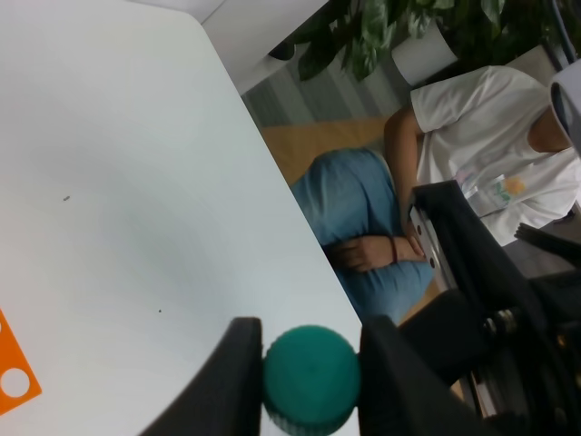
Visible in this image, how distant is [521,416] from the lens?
0.18m

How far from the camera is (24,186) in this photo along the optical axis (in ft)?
1.42

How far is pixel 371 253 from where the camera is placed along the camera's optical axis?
1.27 metres

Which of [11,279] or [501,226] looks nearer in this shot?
[11,279]

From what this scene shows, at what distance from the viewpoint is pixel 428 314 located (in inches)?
7.77

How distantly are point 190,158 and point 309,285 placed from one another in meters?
0.21

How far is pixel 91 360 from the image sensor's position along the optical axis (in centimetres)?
41.1

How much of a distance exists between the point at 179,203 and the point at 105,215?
0.308 ft

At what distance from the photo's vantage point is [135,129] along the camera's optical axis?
1.833 ft

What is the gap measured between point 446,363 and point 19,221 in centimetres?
34.8

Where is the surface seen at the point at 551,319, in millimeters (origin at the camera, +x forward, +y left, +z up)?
(177, -81, -31)

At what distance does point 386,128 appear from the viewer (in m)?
1.45

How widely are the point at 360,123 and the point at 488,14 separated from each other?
1523 mm

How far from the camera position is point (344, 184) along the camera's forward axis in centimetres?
129.2

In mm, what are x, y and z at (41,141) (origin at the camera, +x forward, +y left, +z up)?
(462, 212, 67)

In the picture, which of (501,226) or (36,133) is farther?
(501,226)

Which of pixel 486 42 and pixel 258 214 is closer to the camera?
pixel 258 214

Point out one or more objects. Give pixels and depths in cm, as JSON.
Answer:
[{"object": "seated person", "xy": [472, 153], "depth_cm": 128.9}]
